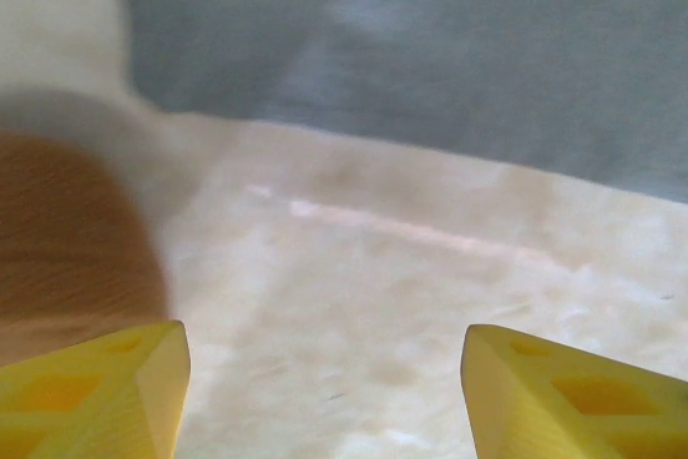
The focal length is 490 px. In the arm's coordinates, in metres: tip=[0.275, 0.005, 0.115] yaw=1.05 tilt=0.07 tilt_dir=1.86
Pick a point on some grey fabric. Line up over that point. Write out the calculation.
Grey fabric: pixel (509, 13)
Spot straight below the gripper: (312, 152)
Offset right in the picture: about 0.067 m
Offset up in the picture: about 0.051 m
Picture right, in the arm's axes = (cos(yaw), sin(yaw)) = (cos(1.05), sin(1.05)) = (0.498, 0.867)
Picture up, in the arm's axes = (-sin(yaw), cos(yaw)) = (-0.867, 0.498)
Move = offset right * picture right + offset up * picture up = 0.067 * (0.498, 0.867) + 0.051 * (-0.867, 0.498) = (-0.011, 0.083) m
Target = tip + move = (0.275, 0.005) + (-0.011, 0.083) = (0.264, 0.088) m
Distance to move = sqrt((-0.011)^2 + 0.083^2) = 0.084 m
Lined up to begin with (within 0.02 m)? 0.084 >= 0.02, so no
